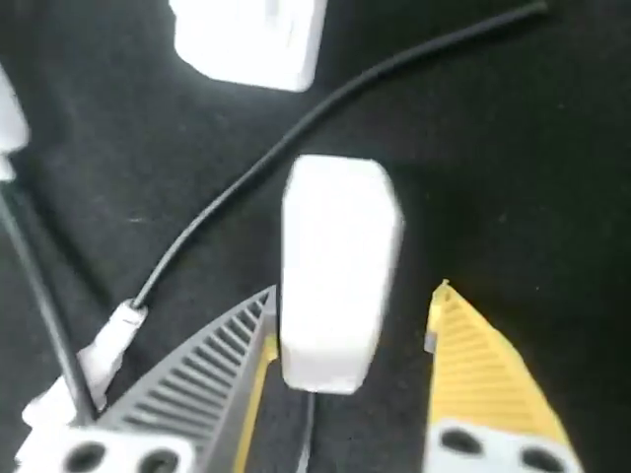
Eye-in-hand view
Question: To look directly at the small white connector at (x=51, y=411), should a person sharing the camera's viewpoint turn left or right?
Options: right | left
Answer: left

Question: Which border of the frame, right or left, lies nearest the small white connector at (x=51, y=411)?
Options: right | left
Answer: left

